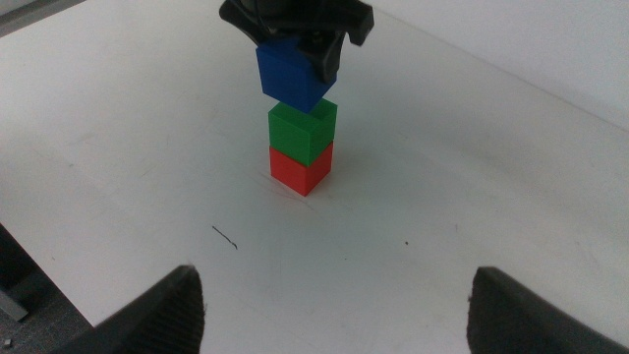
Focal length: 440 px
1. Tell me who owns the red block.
Can't tell from the photo
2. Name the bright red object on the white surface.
A red cube or block
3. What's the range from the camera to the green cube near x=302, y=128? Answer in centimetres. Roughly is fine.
41
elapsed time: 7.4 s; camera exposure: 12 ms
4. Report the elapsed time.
7.4 s
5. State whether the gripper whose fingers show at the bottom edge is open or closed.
Open
